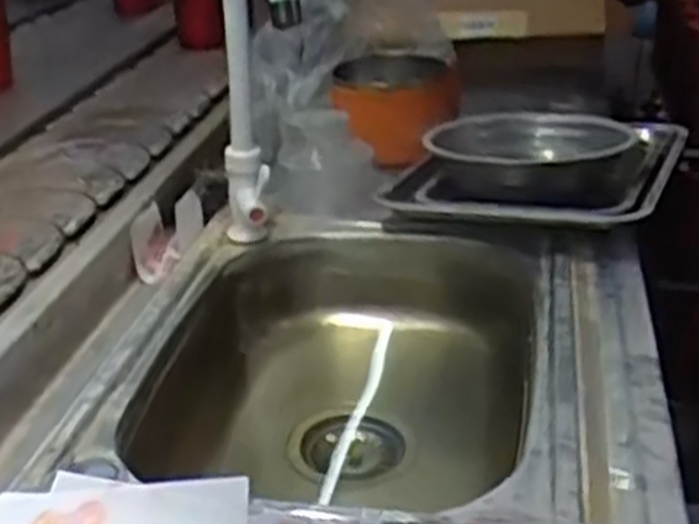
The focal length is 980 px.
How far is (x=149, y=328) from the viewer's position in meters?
0.81

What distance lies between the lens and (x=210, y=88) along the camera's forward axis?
4.342 ft

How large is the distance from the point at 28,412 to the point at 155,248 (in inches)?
11.55

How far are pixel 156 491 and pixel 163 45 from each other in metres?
1.19

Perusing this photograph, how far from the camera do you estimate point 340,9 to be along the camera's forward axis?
1230 millimetres

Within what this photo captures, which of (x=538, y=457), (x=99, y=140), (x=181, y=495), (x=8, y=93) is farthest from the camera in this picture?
(x=8, y=93)

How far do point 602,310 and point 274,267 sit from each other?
35.0 cm

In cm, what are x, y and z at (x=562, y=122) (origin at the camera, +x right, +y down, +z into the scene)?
(24.1, -15.7, 112.9)

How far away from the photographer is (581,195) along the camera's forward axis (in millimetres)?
949

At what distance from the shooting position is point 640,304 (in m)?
0.82

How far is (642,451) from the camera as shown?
2.108 ft

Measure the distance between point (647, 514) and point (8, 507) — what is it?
385 millimetres

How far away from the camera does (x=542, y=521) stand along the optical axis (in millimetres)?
567

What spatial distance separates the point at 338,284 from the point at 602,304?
0.29 m

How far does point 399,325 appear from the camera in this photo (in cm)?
91.3

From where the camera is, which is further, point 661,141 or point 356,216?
point 661,141

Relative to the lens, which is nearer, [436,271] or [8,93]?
[436,271]

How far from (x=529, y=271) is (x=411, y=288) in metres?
0.13

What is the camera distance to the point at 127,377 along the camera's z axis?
0.74 m

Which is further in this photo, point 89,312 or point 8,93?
point 8,93

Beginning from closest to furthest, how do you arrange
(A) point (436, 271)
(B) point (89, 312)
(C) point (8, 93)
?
(B) point (89, 312), (A) point (436, 271), (C) point (8, 93)

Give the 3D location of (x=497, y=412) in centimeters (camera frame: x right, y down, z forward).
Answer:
(13.8, 14.1, 91.3)

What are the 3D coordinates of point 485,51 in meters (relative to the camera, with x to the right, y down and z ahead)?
(0.222, -0.343, 1.632)
